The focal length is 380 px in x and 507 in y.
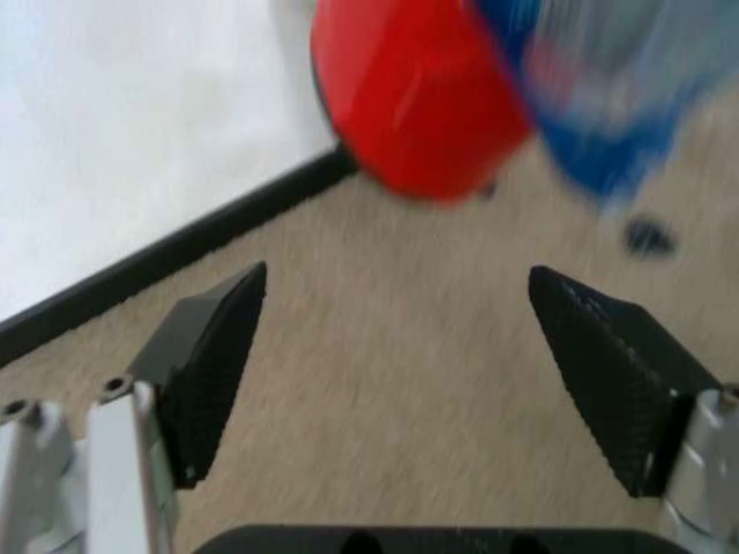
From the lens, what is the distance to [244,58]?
41.6 cm

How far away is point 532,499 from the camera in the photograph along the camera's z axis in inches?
15.55

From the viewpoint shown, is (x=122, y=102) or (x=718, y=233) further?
(x=718, y=233)

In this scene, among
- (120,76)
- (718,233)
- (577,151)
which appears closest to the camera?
(577,151)

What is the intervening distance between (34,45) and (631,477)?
0.470 meters

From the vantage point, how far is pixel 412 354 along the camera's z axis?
1.552 feet

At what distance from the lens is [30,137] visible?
0.365 metres

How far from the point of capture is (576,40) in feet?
0.410

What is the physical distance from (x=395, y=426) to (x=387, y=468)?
0.036m

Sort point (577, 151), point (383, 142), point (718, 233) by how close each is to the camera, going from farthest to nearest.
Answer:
point (718, 233) → point (383, 142) → point (577, 151)

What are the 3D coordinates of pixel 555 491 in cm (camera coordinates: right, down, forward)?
(19.9, 16.6, 39.8)

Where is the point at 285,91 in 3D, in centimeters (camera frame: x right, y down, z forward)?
(-10.2, -17.7, 46.4)

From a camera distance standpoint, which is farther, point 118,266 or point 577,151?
point 118,266

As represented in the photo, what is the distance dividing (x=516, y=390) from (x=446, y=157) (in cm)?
28.6

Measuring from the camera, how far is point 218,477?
1.371 ft

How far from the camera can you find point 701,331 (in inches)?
18.44

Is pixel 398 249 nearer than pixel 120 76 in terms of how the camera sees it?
No

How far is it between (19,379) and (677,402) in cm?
66.3

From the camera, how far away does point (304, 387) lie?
0.461 m

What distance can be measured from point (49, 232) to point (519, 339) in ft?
1.862

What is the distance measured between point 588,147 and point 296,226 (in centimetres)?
46.5

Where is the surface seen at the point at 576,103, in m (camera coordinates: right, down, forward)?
(0.076, -0.049, 0.137)

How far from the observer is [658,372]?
0.079 metres
